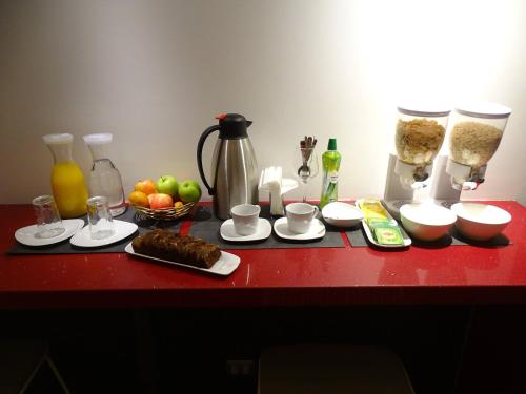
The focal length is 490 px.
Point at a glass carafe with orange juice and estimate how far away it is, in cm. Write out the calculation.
Position in the image: (66, 177)
Edges: (57, 135), (75, 216)
Apparent size = sqrt((75 - 57)**2 + (216 - 135)**2) = 83 px
True size ~ 25.2 cm
Distance = focal length * true size / apparent size = 490 * 25.2 / 83 = 148.8 cm
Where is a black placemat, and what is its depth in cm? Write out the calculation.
Position in the image: (101, 249)
Edges: (8, 253), (179, 222)
Apparent size = sqrt((179 - 8)**2 + (253 - 222)**2) = 174 px
True size ~ 46.9 cm
Distance = focal length * true size / apparent size = 490 * 46.9 / 174 = 132.1 cm
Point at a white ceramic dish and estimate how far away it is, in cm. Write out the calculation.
Position in the image: (215, 269)
Edges: (126, 252), (238, 266)
Apparent size = sqrt((238 - 126)**2 + (266 - 252)**2) = 113 px
True size ~ 28.0 cm
Distance = focal length * true size / apparent size = 490 * 28.0 / 113 = 121.4 cm
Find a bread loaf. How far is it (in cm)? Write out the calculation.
Position in the image: (177, 248)
Edges: (134, 240), (220, 256)
Apparent size = sqrt((220 - 134)**2 + (256 - 240)**2) = 87 px
True size ~ 22.3 cm
Distance = focal length * true size / apparent size = 490 * 22.3 / 87 = 125.6 cm
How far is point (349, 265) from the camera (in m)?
1.23
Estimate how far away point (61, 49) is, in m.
1.44
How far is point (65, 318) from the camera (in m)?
1.65
